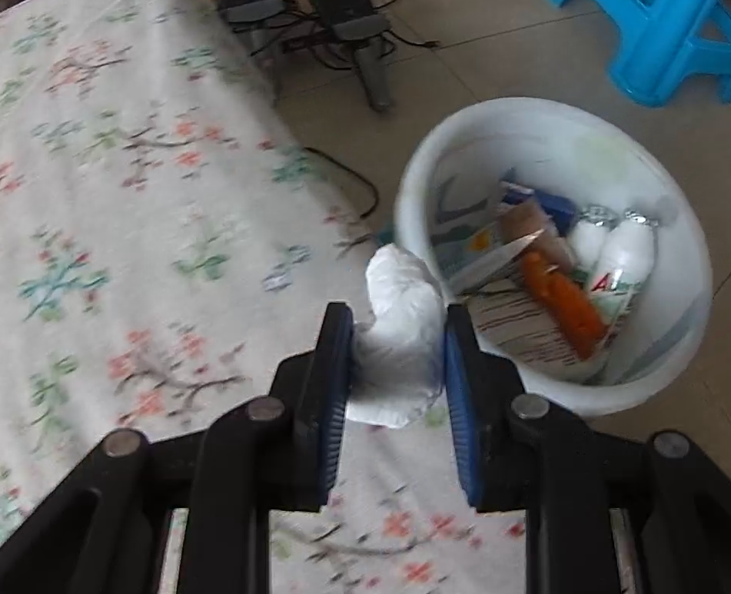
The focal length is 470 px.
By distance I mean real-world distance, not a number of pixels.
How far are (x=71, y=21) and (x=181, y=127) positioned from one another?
0.154 m

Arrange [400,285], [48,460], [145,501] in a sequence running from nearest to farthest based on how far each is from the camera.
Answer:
[145,501], [400,285], [48,460]

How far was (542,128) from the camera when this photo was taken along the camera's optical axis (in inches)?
10.75

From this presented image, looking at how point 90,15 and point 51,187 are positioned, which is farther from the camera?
point 90,15

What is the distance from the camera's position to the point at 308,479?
0.073m

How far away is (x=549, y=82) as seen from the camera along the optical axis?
70.7cm

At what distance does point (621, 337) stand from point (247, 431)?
268 mm

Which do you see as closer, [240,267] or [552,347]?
[240,267]

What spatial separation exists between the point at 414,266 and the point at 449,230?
212 mm

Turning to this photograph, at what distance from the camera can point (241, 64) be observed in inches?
9.98

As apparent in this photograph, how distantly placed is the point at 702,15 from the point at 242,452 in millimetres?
893

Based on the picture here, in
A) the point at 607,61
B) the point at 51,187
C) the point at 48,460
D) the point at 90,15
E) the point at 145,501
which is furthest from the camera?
the point at 607,61

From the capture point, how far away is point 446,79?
682mm

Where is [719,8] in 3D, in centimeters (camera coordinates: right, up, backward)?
(81.9, 61.9, -70.3)

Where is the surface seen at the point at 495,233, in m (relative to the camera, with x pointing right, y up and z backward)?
(0.083, 0.040, -0.294)

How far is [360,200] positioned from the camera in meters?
0.585

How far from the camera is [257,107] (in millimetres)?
228

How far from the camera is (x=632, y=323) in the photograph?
0.271 meters

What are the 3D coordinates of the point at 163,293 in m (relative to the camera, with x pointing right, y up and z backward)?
(-0.083, -0.001, -0.183)

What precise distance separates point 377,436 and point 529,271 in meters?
0.156

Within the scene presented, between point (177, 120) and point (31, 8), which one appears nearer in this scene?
point (177, 120)

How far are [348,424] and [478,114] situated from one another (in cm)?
18.2

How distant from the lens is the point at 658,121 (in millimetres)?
698
